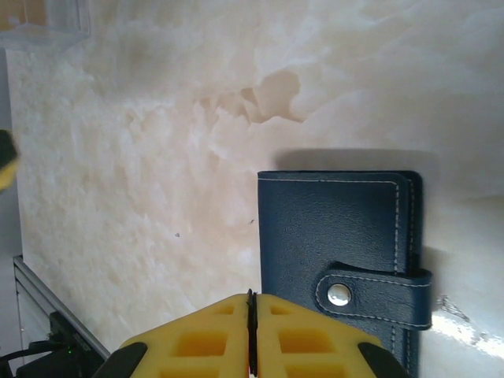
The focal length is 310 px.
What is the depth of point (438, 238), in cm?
12.5
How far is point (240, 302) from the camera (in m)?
0.083
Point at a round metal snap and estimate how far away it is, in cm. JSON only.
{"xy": [339, 293], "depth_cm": 13.3}
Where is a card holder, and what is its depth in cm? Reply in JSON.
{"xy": [340, 231], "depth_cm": 13.5}
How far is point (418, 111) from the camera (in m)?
0.124
